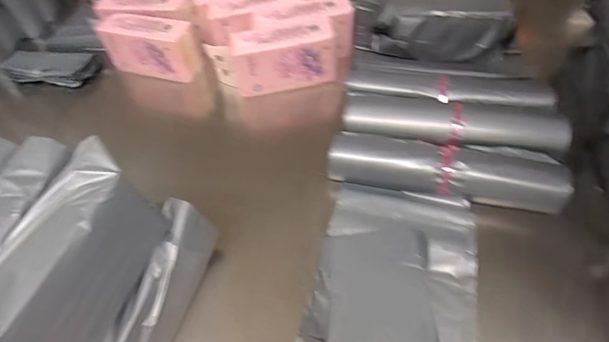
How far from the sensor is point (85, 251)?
0.398m

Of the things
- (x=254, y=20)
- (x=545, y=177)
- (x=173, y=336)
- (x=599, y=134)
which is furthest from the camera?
(x=254, y=20)

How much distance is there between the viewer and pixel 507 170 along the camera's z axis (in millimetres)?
677

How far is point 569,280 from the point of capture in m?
0.769

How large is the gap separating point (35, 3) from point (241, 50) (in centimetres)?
90.5

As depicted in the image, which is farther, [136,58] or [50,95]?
[50,95]

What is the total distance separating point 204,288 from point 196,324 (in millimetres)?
67

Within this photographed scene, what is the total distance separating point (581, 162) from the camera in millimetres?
765

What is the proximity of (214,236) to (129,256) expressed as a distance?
172 millimetres

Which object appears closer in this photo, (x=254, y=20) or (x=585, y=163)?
(x=585, y=163)

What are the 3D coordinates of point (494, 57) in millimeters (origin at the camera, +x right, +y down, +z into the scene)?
(464, -277, 923)

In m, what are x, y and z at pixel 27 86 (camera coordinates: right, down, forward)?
(-0.829, -0.254, 1.054)

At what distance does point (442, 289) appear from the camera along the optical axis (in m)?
0.593

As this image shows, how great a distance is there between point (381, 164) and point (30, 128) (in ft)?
3.493

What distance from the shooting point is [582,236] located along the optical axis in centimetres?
74.7

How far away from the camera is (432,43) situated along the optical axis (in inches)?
35.01

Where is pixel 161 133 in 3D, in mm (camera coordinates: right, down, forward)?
(-424, -110, 1059)

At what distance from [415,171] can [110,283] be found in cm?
52.3

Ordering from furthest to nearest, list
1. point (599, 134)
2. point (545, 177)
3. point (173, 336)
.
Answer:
point (599, 134) > point (545, 177) > point (173, 336)

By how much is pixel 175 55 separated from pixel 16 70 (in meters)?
0.540

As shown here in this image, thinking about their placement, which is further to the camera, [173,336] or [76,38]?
[76,38]

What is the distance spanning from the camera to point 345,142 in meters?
0.703

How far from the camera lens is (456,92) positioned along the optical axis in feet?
2.606
